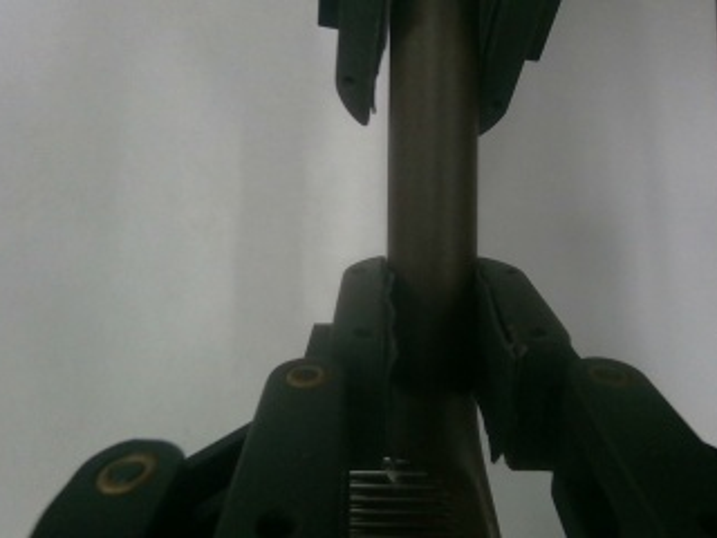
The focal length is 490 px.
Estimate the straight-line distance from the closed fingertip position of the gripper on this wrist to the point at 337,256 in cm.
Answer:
6.1

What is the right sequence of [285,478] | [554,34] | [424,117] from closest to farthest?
[285,478]
[424,117]
[554,34]

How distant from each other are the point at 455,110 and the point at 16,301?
6.16 inches

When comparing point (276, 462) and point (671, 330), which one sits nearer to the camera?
point (276, 462)

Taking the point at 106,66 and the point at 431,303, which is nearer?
the point at 431,303

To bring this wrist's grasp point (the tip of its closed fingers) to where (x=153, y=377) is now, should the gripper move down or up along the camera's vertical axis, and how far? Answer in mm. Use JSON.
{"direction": "down", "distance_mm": 28}

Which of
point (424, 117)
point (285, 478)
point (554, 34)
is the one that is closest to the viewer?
point (285, 478)

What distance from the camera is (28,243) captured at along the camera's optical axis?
0.17 m

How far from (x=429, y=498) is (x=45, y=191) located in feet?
0.53

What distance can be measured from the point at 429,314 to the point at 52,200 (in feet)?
0.48

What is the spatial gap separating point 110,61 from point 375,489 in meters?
0.17

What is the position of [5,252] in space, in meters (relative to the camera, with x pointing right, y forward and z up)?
(-0.116, 0.166, 0.006)

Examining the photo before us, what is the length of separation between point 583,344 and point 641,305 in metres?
0.03

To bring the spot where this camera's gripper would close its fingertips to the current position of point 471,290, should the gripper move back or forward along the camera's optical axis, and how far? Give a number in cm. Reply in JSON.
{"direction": "back", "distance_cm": 2.9}

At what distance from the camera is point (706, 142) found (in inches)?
7.05

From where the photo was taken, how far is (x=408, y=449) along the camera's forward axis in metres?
0.08

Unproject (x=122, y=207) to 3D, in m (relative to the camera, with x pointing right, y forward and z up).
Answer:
(-0.080, 0.170, 0.021)

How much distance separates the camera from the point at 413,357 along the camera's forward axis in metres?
0.08

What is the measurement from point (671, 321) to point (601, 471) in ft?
0.45

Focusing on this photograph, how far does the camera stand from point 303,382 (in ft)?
0.23

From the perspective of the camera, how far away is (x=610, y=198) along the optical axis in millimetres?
174

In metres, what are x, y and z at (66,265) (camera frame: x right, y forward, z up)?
(-0.097, 0.166, 0.001)

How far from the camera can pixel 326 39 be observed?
0.600 feet

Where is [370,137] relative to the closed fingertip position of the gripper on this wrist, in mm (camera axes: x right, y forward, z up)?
(-11, 64, 55)

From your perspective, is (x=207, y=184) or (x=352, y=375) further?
(x=207, y=184)

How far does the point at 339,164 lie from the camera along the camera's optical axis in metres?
0.17

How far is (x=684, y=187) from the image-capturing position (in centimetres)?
17.6
